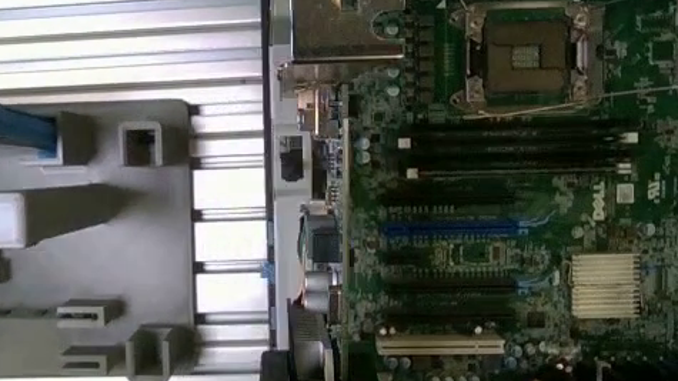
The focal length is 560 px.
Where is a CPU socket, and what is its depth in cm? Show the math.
Pixel: (528, 56)
Opposite edges: (466, 58), (596, 56)
Span in pixels = sqrt((596 - 466)^2 + (58 - 56)^2) = 130 px
Real span ≈ 8.4 cm
Distance from the camera = focal length * real span / span in pixels = 560 * 8.4 / 130 = 36.2 cm
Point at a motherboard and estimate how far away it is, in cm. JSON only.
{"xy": [528, 184], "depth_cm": 38.5}
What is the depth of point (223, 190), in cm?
42.2
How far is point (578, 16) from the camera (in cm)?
37.1
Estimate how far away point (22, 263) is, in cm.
42.6
